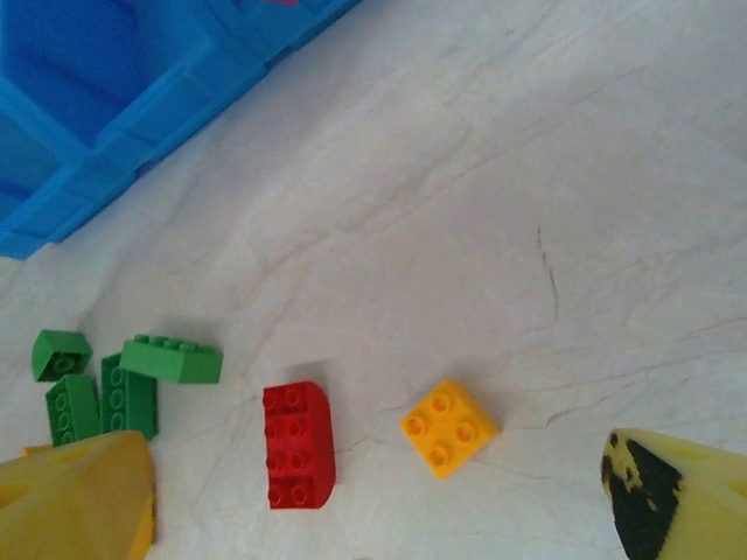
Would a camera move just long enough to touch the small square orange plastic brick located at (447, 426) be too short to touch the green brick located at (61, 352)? Yes.
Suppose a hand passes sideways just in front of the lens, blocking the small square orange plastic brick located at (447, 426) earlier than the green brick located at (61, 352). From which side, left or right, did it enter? Right.
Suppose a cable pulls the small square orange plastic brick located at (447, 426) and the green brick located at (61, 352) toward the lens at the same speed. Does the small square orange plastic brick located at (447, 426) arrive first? Yes.
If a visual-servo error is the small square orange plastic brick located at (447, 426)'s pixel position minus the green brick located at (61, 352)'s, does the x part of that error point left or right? Right.
